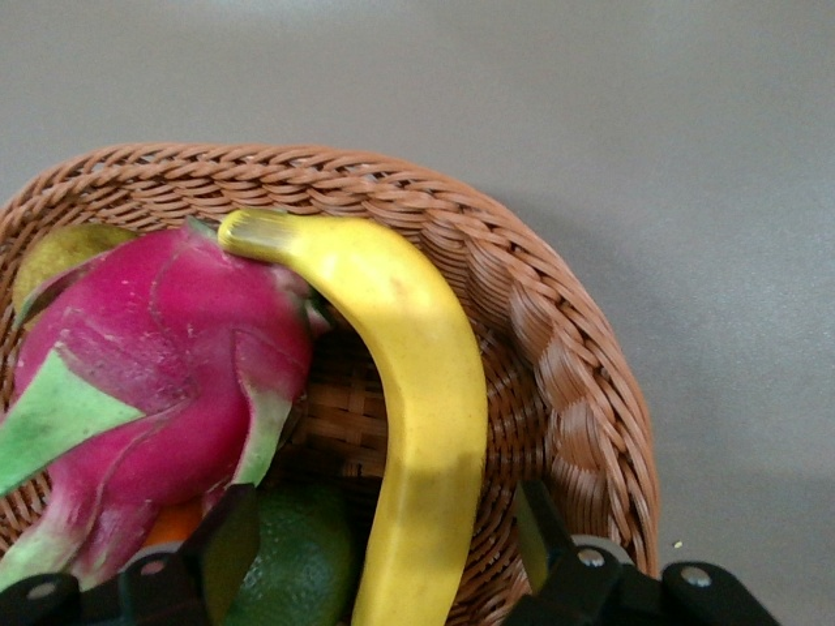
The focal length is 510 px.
What is the depth gap between the gripper fingertips and the banana, along the approach direction only? Reply in plain English.
It's 2.0 centimeters.
Does the TCP fall short of the basket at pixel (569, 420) after 3.4 centimeters along its heading? Reply YES or NO.
NO.
Gripper-to-basket alignment offset, please. Reply in plain English.
Shift 6.5 centimeters to the right and 1.9 centimeters up.
The banana relative to the end effector axis, up/down, as seen from the wrist camera? Reply in plain English.
Shift 6.3 centimeters up to line up.
